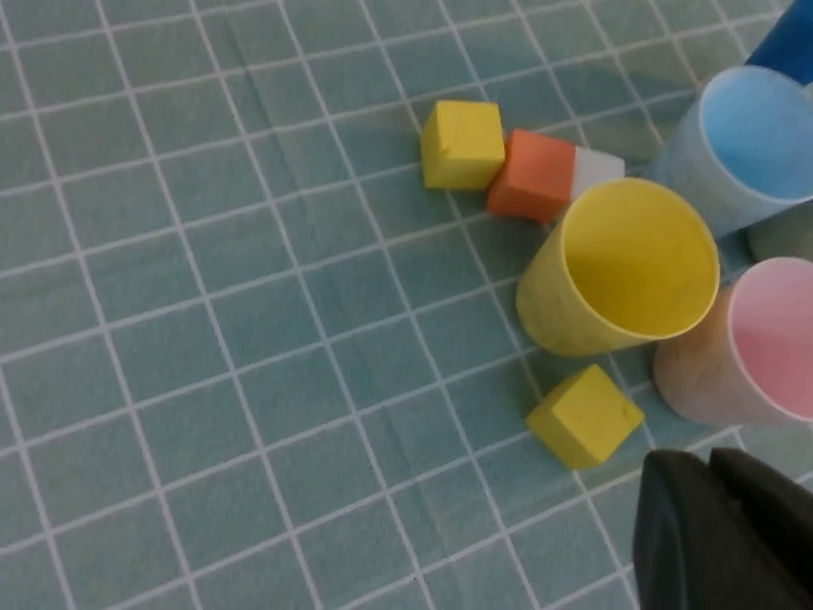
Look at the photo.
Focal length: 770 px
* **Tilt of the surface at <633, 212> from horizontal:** 81°
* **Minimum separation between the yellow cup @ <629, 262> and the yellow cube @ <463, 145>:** 0.048 meters
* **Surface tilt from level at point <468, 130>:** 1°
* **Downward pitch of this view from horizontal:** 67°
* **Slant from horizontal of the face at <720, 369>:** 84°
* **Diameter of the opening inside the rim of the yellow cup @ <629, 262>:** 0.068 meters
